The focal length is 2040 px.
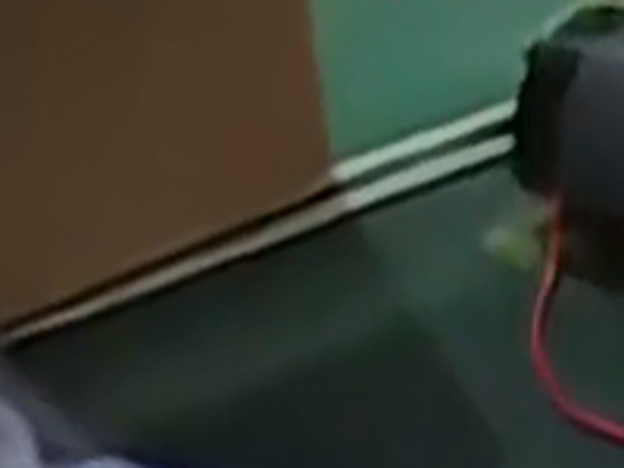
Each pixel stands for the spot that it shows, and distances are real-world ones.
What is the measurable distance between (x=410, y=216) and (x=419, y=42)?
0.320 meters

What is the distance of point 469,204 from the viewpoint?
0.854 metres

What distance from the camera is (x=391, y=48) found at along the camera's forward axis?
1.173 meters

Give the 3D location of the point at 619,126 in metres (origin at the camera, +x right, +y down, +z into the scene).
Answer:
(0.118, -0.042, 0.782)

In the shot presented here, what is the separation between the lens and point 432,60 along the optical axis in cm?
114.8

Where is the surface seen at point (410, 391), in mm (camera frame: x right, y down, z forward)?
(36, 58, 750)

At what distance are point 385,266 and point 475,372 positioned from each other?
0.078m

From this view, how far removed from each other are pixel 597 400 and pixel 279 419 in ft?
0.384

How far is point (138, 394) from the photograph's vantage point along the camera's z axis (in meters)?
0.763

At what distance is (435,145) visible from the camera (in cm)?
90.5

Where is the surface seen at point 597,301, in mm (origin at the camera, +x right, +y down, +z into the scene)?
(109, 26, 782)

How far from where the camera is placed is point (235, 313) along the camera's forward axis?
0.793 metres

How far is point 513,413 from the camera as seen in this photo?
0.730m

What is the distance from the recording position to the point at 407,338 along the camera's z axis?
769 millimetres

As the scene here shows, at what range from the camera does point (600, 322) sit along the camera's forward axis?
76.6 centimetres
